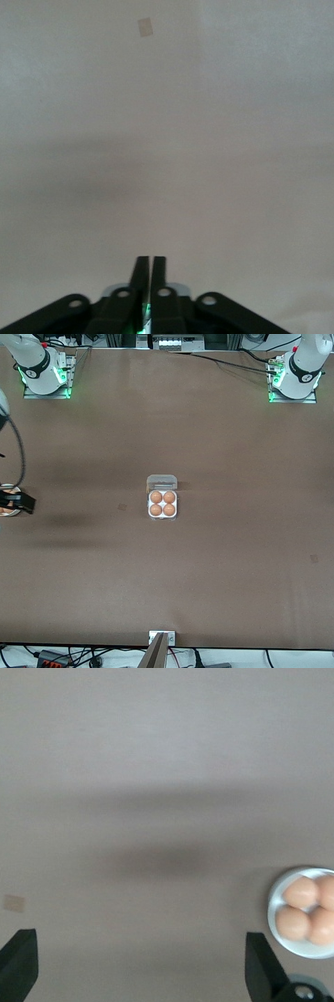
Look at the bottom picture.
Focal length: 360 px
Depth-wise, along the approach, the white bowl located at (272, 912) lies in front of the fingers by 284mm.
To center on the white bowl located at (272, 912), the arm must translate right.
